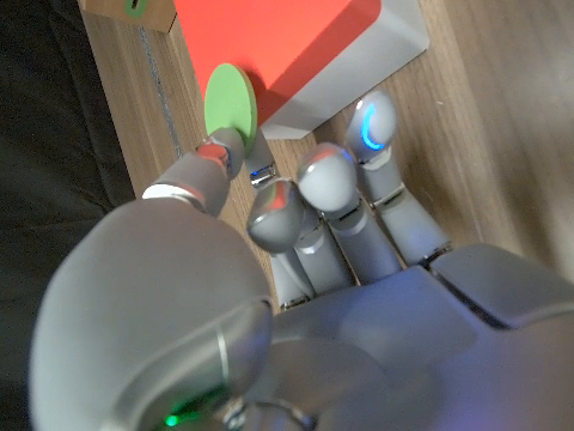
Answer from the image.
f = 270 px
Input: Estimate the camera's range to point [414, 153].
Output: 6.6 in
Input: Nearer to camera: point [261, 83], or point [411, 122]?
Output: point [261, 83]
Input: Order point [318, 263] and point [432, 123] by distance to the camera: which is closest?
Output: point [318, 263]
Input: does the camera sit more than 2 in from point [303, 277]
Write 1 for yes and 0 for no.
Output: 1
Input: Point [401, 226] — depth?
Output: 3.8 in
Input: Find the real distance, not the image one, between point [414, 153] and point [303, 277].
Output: 4.5 in
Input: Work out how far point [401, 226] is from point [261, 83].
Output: 3.6 in
